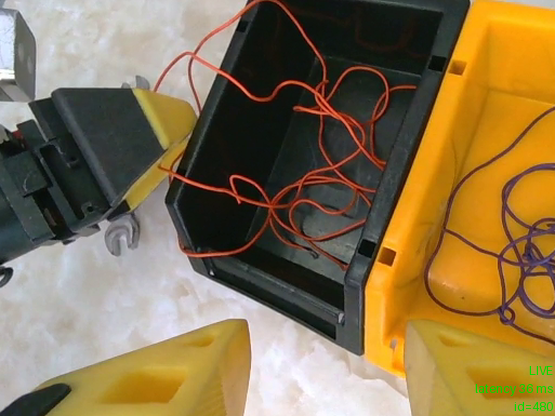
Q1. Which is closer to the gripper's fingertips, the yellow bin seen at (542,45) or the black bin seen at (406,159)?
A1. The black bin

